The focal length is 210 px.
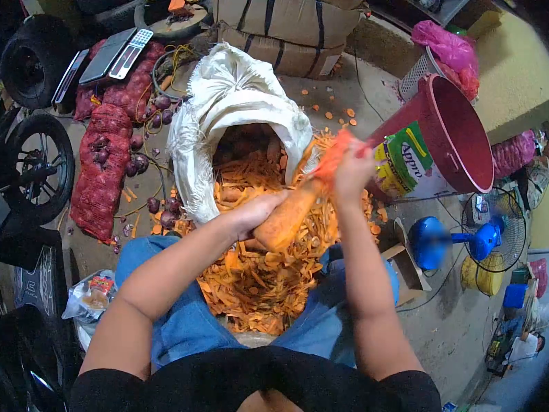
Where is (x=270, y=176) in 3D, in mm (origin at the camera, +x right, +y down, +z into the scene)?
(-14, -96, 687)

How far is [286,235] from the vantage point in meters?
0.30

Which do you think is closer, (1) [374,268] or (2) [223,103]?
(1) [374,268]

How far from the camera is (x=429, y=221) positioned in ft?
3.26

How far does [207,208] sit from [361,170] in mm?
434

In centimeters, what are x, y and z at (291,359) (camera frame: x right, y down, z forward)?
(2.9, 22.5, 25.1)

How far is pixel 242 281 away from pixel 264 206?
1.246 ft

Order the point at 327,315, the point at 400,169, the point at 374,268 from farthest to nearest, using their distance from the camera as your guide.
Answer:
the point at 400,169 > the point at 327,315 > the point at 374,268

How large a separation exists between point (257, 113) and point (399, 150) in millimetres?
518

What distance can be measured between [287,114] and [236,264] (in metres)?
0.43

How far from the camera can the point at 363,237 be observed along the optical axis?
310 millimetres

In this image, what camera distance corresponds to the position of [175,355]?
283 mm

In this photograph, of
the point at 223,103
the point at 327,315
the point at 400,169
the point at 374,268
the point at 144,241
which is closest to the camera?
the point at 374,268

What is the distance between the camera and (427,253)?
96.4 cm

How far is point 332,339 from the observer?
343 millimetres

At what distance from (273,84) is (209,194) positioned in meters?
0.38

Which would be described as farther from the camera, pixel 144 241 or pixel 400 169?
pixel 400 169

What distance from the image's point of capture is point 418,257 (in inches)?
37.62

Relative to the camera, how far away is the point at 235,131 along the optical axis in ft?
2.84

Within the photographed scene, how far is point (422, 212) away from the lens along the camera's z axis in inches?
38.85

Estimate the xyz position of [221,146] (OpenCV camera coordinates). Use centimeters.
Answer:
(-21.7, -25.1, 84.1)

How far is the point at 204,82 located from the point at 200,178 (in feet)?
0.97
